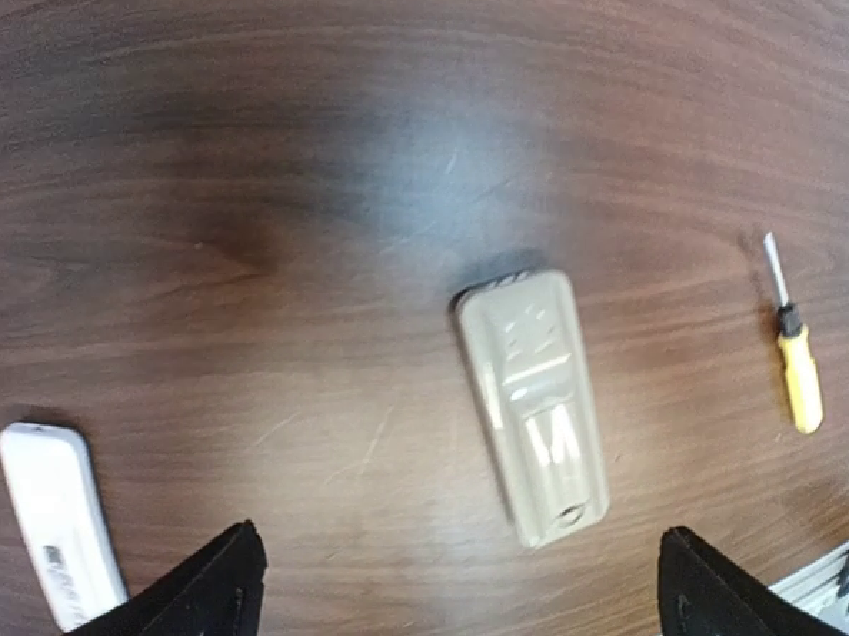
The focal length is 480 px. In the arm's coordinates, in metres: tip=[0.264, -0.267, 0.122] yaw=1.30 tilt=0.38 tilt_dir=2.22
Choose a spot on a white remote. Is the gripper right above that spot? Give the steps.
White remote: pixel (45, 459)
Spot straight below the gripper: (397, 397)
Error right in the picture ≈ -0.169 m
Error up in the picture ≈ -0.023 m
Picture right, in the arm's axes = (cos(yaw), sin(yaw)) = (cos(1.30), sin(1.30)) = (0.267, 0.964)
Picture up, in the arm's axes = (-sin(yaw), cos(yaw)) = (-0.964, 0.267)
Move = error right · picture right + error up · picture up = -0.169 · (0.267, 0.964) + (-0.023) · (-0.964, 0.267) = (-0.023, -0.169) m
Goal = tip + move = (0.264, -0.267) + (-0.023, -0.169) = (0.241, -0.436) m
Length of the move = √((-0.023)² + (-0.169)²) = 0.171 m
Lined up (within 0.02 m)? 0.171 ≥ 0.02, so no
